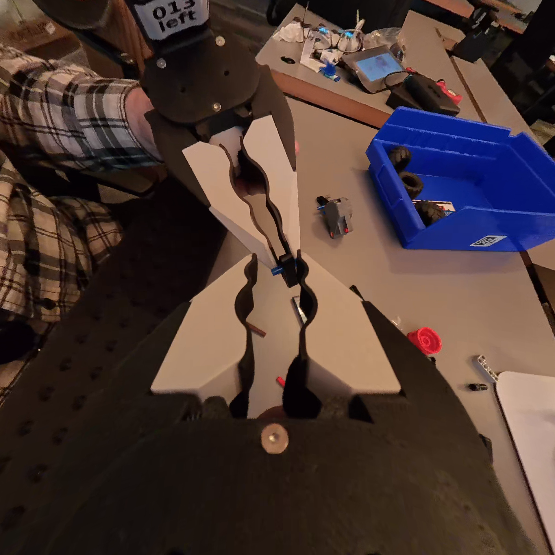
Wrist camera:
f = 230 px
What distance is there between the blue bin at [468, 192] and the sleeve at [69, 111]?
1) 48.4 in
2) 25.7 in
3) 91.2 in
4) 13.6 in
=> 2
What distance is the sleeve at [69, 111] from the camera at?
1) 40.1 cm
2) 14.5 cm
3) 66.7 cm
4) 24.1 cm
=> 4
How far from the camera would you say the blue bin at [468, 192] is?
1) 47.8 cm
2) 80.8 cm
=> 1
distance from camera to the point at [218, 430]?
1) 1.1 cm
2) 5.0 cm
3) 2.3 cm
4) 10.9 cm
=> 2
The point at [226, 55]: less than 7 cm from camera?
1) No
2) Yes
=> 1
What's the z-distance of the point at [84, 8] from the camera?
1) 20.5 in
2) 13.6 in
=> 2
